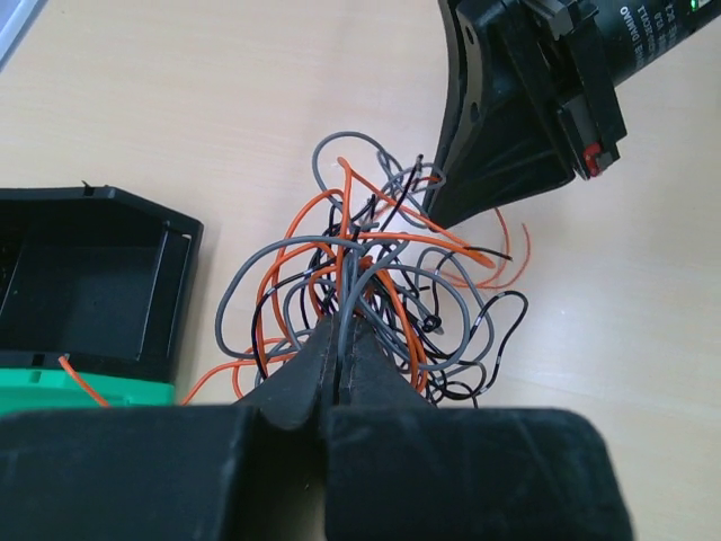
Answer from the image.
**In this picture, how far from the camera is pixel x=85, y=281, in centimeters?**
34.9

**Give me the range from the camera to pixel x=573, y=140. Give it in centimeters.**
19.5

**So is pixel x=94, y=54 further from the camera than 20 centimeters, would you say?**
Yep.

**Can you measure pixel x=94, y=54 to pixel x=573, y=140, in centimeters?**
46.4

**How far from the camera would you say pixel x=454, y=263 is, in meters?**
0.318

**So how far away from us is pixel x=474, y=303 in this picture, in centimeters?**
32.3

